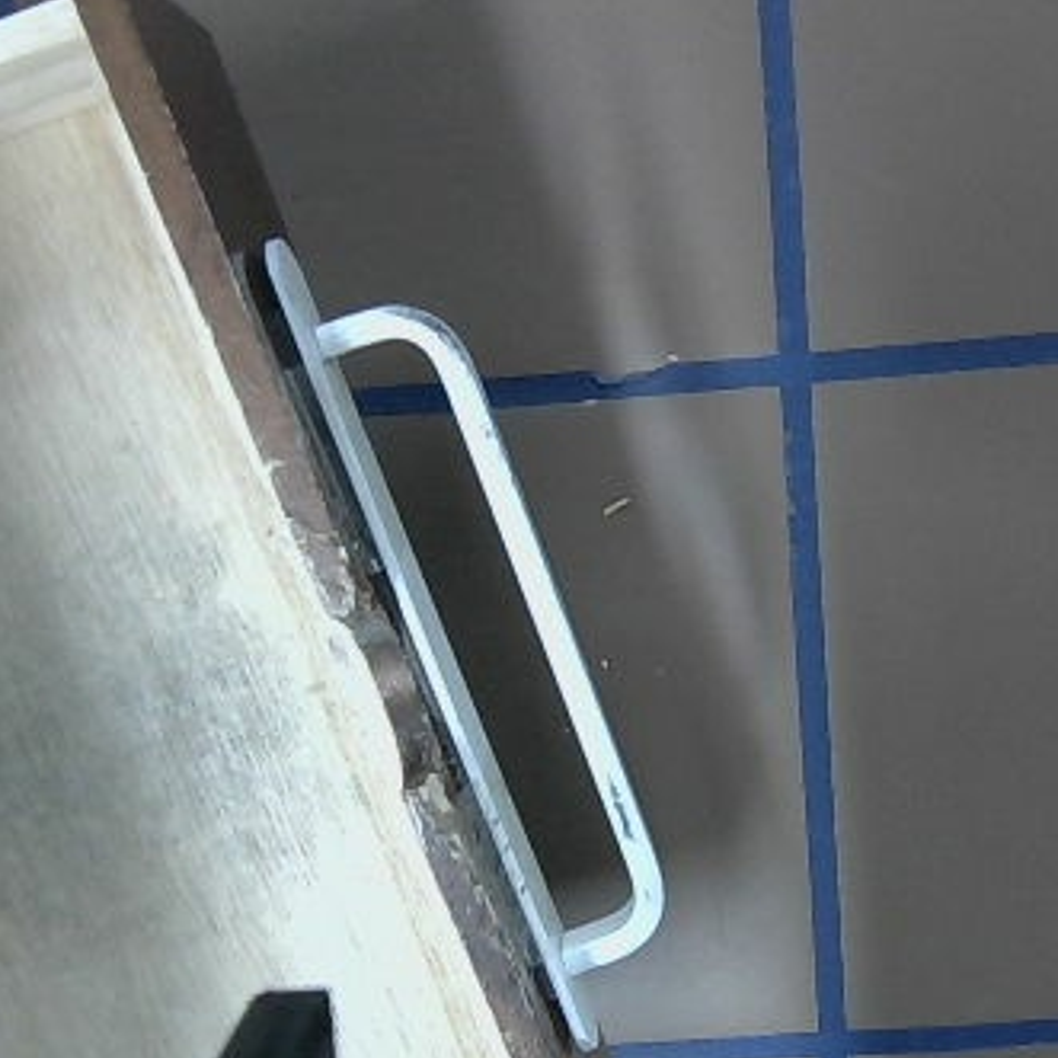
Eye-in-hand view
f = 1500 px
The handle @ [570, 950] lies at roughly 36 cm from the camera.
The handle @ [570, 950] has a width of 3 cm.
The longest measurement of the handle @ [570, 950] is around 16 cm.
